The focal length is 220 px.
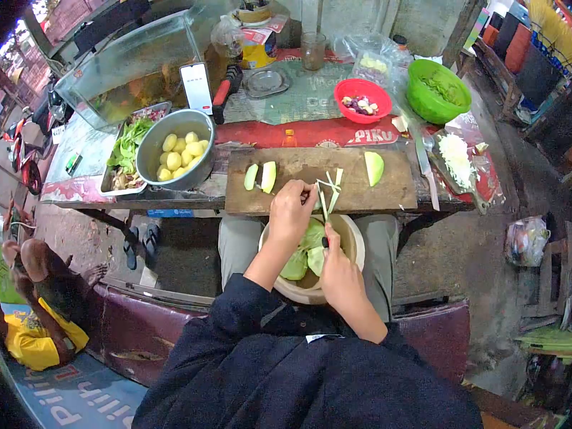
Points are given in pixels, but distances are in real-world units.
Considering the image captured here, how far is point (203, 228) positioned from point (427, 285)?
1.277m

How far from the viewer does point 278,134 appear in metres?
0.530

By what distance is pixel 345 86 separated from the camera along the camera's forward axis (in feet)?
1.789

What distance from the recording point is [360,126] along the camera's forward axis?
0.539 m

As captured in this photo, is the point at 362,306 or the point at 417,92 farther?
the point at 417,92

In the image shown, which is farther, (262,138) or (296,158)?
(262,138)

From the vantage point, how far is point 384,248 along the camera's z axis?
445mm

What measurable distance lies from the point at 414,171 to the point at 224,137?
0.498m

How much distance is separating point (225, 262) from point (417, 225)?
90.2 centimetres

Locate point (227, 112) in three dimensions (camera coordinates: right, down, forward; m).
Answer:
(-0.167, -0.281, 0.553)

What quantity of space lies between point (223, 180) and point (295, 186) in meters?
0.202

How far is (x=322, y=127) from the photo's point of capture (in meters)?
0.535

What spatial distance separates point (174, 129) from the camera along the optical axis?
1.542ft

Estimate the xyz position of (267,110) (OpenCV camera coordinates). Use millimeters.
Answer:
(-52, -279, 547)

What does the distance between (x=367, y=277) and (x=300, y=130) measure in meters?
0.391

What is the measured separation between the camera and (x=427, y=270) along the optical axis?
101.4 cm

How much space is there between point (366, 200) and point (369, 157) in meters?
0.100

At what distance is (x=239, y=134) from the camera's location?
53.6 cm

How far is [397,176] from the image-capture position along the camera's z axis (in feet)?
1.474

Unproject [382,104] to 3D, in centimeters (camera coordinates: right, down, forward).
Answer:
(26.6, -30.6, 51.5)
